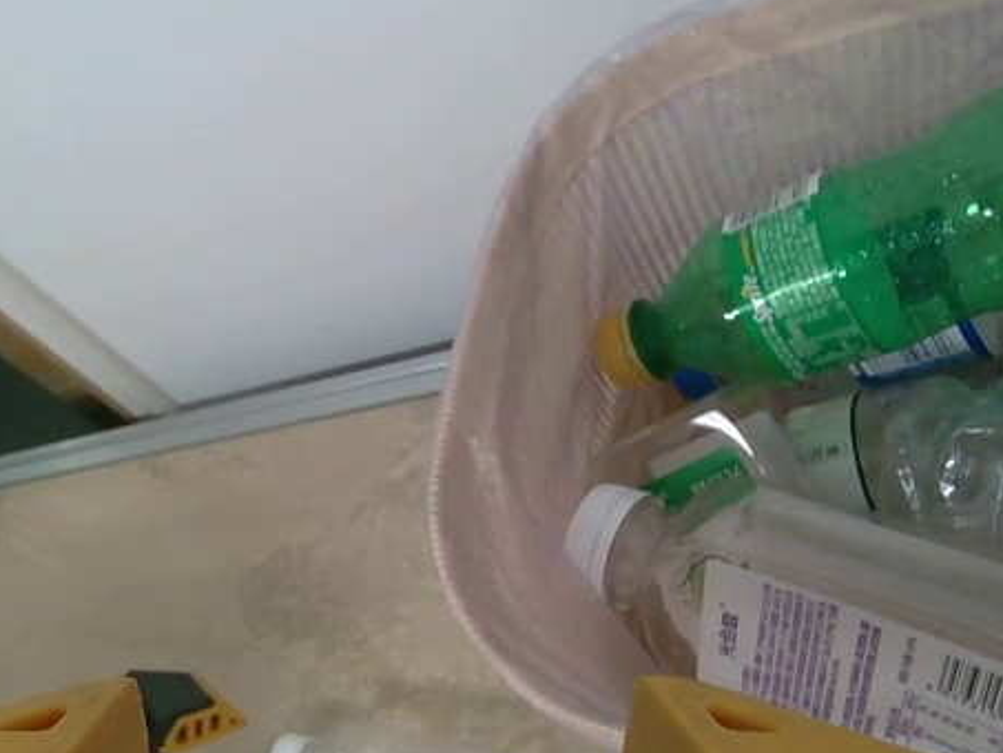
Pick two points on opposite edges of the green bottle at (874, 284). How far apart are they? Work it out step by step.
Actual size: about 5.8 cm
Edge pixels: (823, 172), (903, 346)
Size in the image = sqrt((903 - 823)^2 + (346 - 172)^2) = 192 px
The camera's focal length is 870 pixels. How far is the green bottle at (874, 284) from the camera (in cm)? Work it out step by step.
Depth = focal length * actual size / size in the image = 870 * 5.8 / 192 = 26.3 cm
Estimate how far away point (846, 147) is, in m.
0.32
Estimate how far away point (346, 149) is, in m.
0.63
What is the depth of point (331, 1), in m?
0.53
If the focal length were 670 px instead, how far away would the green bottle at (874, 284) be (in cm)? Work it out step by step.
Depth = focal length * actual size / size in the image = 670 * 5.8 / 192 = 20.2 cm
